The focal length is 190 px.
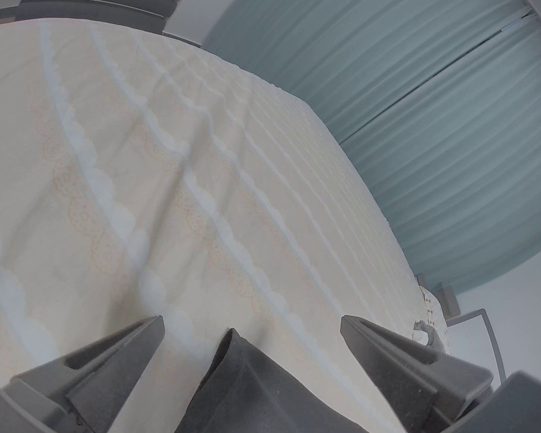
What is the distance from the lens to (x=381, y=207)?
141.2 cm

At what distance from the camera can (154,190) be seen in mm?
128

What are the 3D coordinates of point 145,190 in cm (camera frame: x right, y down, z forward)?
(-9.0, -2.0, 12.4)

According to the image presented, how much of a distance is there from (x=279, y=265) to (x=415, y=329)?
26.19 inches

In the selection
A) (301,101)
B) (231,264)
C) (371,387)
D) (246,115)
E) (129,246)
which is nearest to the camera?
(129,246)

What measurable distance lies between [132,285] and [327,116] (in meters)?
1.589

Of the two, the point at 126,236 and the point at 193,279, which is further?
the point at 193,279

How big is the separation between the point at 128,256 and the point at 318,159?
52.4cm

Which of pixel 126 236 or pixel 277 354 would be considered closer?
pixel 126 236

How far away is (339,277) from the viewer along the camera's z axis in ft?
0.926

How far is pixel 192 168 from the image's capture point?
0.169m

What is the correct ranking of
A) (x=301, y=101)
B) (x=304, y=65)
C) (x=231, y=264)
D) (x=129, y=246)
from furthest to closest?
(x=304, y=65)
(x=301, y=101)
(x=231, y=264)
(x=129, y=246)

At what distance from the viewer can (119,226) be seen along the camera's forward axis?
0.099m

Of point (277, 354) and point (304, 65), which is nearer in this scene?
point (277, 354)

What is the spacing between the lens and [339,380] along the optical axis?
173 millimetres

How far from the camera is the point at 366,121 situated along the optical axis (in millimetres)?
1256

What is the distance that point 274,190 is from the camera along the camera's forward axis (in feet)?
0.854

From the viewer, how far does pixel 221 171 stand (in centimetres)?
19.8

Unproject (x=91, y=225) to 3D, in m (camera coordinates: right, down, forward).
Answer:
(-0.105, 0.004, 0.086)

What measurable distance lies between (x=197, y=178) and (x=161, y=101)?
0.382ft

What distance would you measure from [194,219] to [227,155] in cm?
10.7

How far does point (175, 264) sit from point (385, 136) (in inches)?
61.14

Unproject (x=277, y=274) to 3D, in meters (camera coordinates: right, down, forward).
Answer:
(0.007, 0.057, 0.186)
